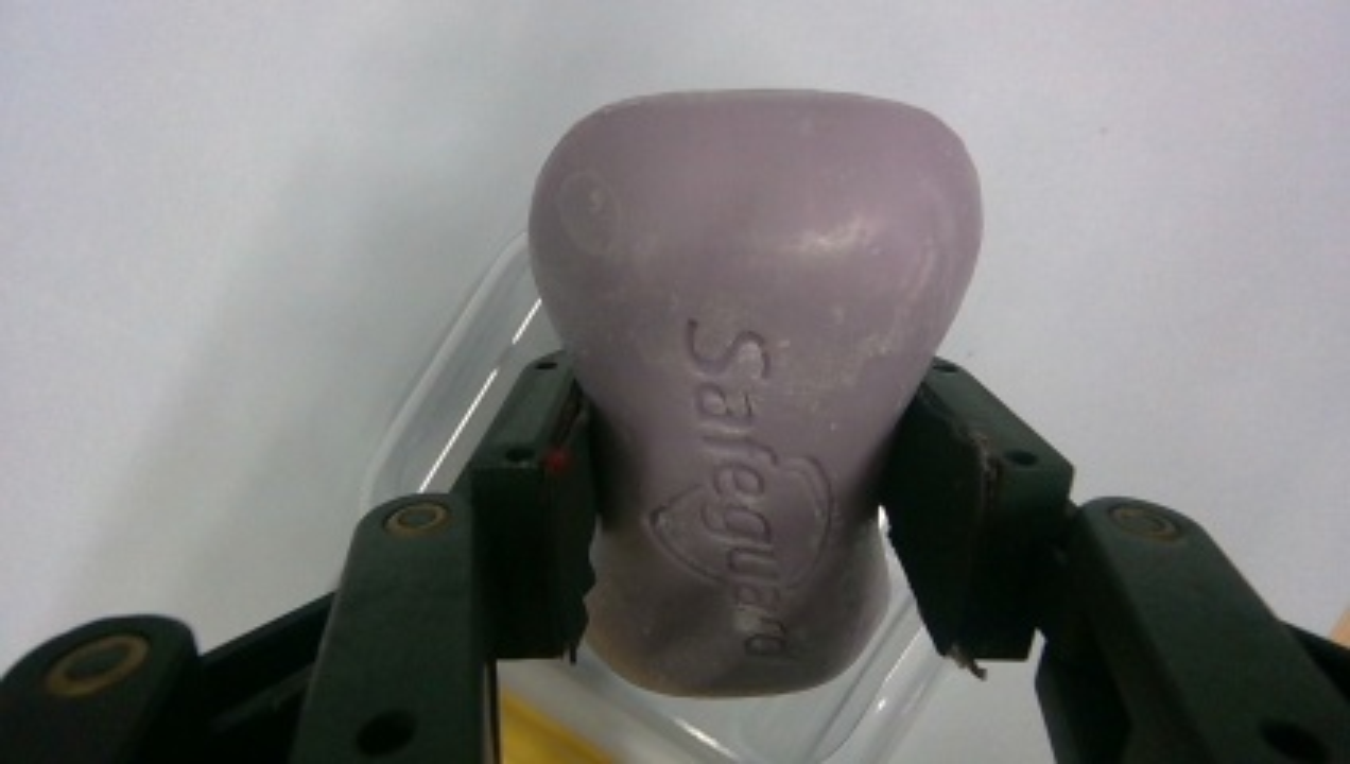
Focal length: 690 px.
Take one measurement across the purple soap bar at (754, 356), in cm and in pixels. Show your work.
Real size: about 7.7 cm
Edges: (754, 93), (754, 695)
Size in the image = 695 - 93 = 602 px
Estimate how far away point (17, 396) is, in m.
0.173
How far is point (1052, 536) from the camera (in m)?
0.071
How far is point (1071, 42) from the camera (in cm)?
16.5
